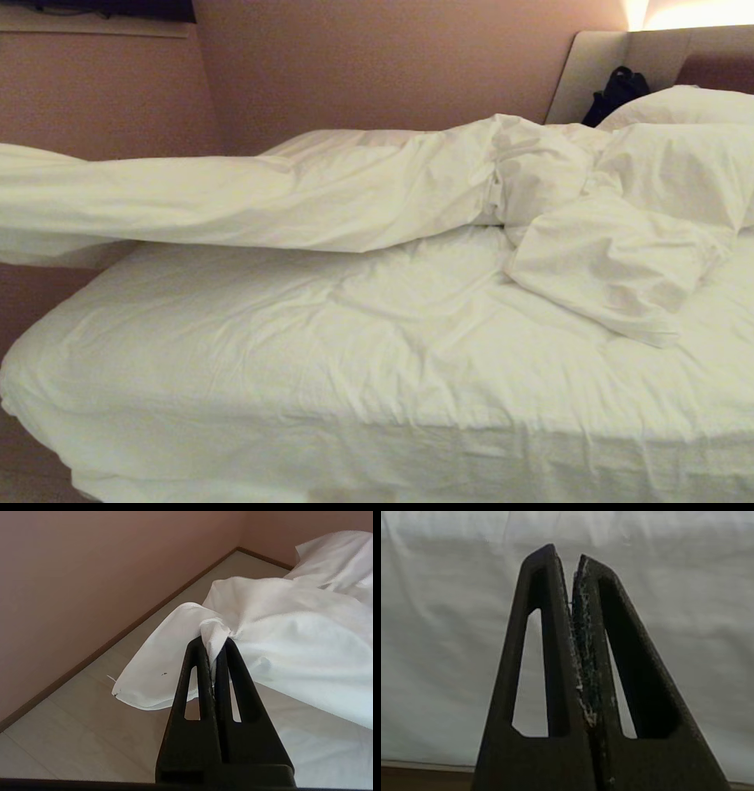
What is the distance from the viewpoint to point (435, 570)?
326mm

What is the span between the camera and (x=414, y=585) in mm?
333

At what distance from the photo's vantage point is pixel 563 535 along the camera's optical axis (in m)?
0.309

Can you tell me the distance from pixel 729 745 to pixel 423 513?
26.6 cm

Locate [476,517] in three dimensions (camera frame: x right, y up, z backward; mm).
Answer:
(-54, 79, -312)

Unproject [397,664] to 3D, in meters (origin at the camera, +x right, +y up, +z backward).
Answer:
(-0.120, -0.010, -0.376)

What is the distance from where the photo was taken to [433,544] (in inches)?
12.51

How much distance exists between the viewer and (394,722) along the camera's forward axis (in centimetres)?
41.3

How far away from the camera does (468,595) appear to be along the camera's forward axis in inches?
13.13

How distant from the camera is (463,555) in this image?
319 millimetres

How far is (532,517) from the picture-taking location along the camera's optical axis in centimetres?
31.0

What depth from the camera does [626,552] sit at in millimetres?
313

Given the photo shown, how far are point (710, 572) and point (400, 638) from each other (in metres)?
0.204

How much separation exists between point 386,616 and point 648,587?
169 millimetres

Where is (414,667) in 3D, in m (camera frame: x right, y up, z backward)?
(-0.109, -0.011, -0.378)
